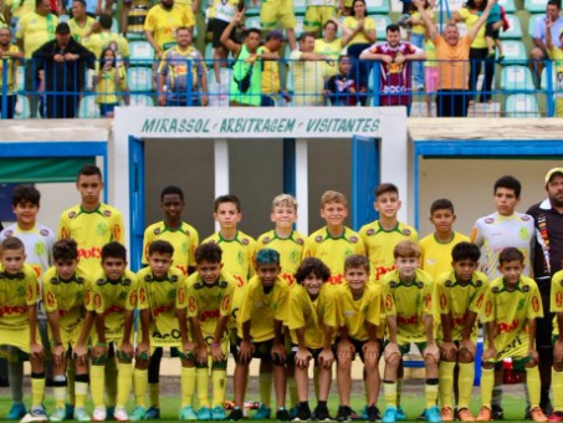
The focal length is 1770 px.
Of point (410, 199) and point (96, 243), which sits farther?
point (410, 199)

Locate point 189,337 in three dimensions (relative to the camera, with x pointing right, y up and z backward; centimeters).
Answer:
(-65, -89, -1248)

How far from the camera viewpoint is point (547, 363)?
496 inches

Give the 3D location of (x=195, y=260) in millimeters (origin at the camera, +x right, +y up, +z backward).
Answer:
(-609, -348, -12538)

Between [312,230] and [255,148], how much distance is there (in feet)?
4.11

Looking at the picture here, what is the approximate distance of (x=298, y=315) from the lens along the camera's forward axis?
12195mm

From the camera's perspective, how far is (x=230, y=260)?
42.7ft

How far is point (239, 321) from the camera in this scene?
1243cm

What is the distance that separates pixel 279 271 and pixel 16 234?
1987mm

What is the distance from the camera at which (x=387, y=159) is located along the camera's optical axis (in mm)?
18099

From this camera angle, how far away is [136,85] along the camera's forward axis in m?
18.8

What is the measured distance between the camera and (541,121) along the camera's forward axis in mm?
18380

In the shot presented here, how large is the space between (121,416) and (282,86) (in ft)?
23.2

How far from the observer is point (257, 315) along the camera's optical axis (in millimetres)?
12401

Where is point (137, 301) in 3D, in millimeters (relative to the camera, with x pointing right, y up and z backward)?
(-1012, -633, -12409)

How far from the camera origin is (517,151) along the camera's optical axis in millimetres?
17836

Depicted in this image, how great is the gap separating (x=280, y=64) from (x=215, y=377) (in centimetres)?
665

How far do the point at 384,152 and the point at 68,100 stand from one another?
336 cm

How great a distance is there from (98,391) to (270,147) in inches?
362

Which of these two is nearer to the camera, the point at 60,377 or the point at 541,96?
the point at 60,377
